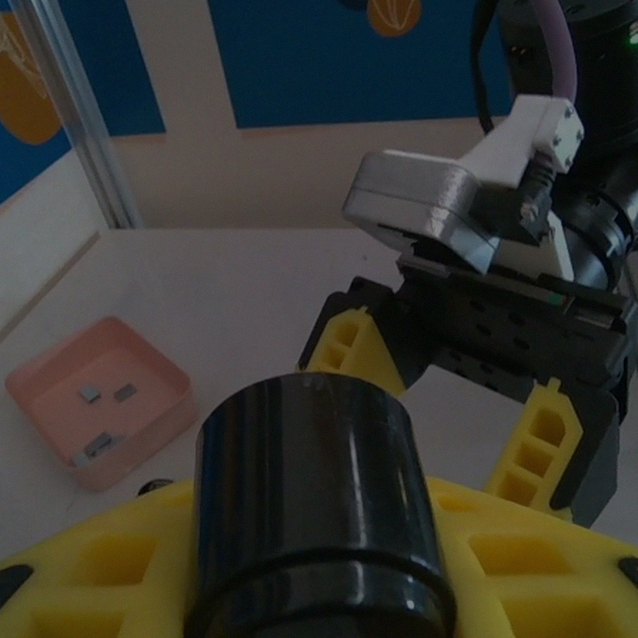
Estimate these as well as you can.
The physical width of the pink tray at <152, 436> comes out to 138 mm.
